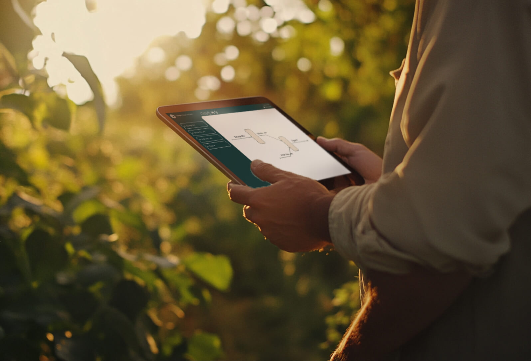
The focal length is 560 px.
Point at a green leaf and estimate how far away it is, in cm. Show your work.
Pixel: (91, 83)
Endpoints: (77, 55), (102, 130)
Apparent span = sqrt((102 - 77)^2 + (130 - 55)^2) = 79 px
True span: about 8.4 cm
Distance from the camera = focal length * true span / apparent span = 560 * 8.4 / 79 = 59.5 cm
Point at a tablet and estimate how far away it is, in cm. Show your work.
Pixel: (254, 140)
Endpoints: (156, 109), (362, 178)
Apparent span = sqrt((362 - 156)^2 + (178 - 109)^2) = 217 px
True span: about 27.3 cm
Distance from the camera = focal length * true span / apparent span = 560 * 27.3 / 217 = 70.5 cm
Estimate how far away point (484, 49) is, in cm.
47.0
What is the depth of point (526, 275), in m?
0.50
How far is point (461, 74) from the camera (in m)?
0.47
